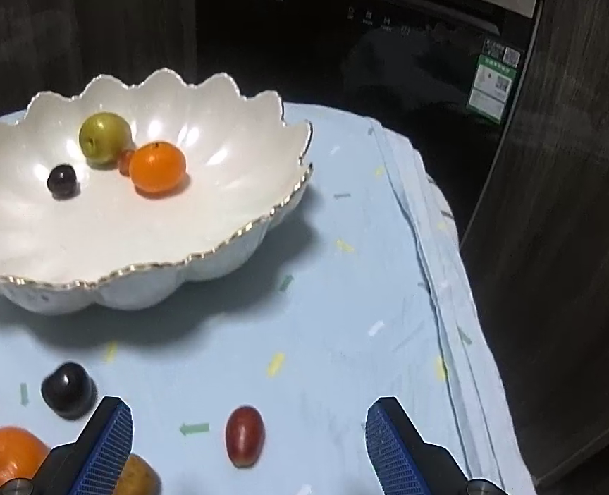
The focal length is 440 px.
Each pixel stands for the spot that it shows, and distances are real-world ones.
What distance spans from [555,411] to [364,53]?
0.534 metres

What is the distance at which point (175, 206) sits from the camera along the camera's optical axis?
0.323 metres

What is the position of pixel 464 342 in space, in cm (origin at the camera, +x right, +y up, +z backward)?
(10.1, -5.6, -25.2)

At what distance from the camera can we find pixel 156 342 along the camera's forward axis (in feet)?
0.770

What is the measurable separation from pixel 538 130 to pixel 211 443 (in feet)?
1.354

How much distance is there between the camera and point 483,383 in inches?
9.02

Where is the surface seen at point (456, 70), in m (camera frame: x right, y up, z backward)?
(0.172, 0.196, -0.434)

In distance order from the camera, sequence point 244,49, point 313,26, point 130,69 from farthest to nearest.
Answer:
point 130,69
point 244,49
point 313,26

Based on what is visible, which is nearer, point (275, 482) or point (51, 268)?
point (275, 482)

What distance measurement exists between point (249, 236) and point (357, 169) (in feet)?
0.639

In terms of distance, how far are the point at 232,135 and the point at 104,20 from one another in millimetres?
498

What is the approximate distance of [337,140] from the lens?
16.47 inches

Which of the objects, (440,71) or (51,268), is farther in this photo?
(440,71)

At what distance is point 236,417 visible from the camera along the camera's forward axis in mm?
193

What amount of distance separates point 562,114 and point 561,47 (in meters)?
0.067

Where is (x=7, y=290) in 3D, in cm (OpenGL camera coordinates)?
(-14.8, -1.9, -18.0)

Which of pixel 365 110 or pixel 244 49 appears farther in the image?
pixel 244 49

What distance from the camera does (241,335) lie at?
0.246 metres

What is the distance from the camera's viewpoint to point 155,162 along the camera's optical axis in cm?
31.3

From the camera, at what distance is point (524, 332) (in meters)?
0.498

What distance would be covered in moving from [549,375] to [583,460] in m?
0.155

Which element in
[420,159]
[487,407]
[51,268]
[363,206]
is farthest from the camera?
[420,159]

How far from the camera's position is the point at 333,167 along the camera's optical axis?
0.388 meters
